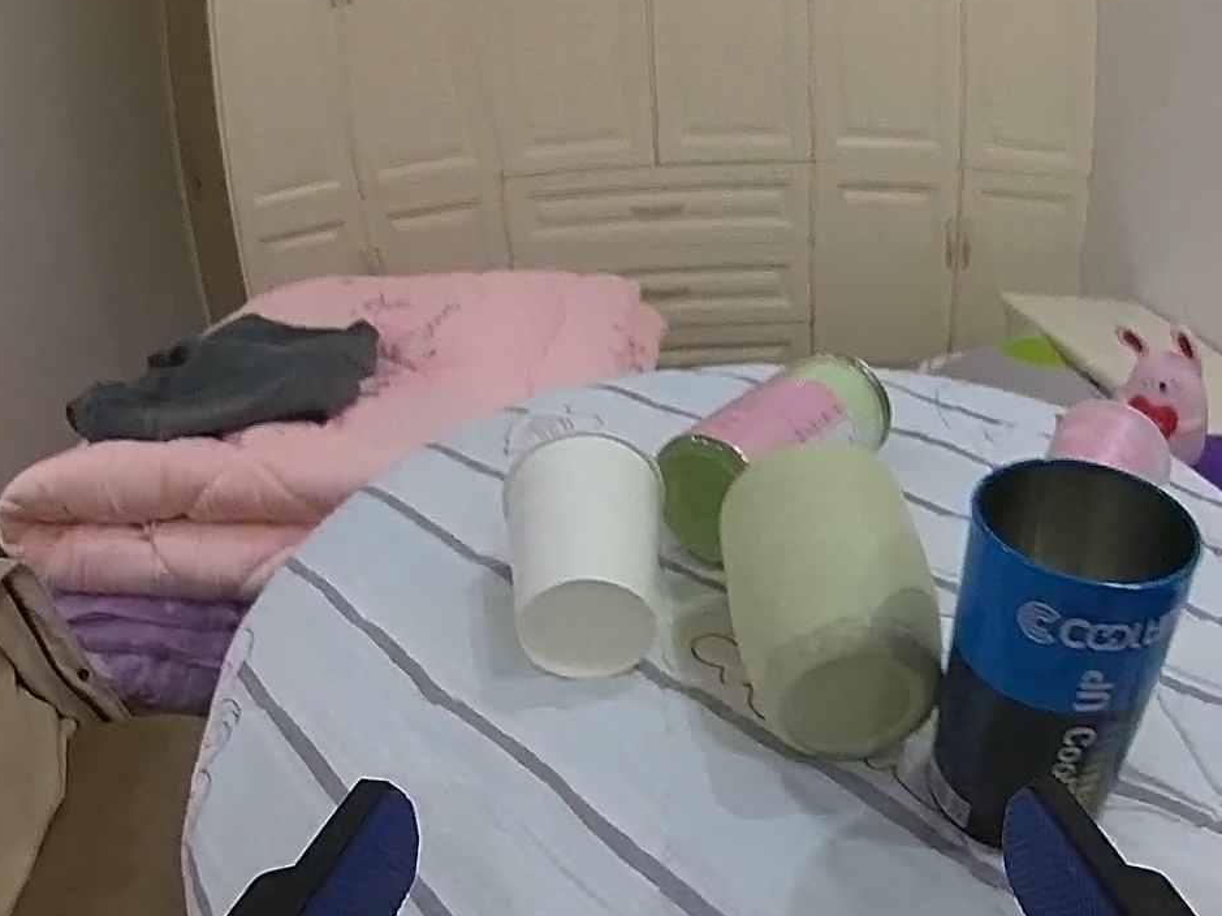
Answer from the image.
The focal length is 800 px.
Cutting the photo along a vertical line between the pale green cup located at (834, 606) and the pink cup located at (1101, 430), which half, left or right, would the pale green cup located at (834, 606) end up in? left
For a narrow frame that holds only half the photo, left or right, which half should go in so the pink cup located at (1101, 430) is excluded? left
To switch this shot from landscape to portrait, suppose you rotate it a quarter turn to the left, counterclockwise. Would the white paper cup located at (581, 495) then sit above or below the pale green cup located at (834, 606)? below
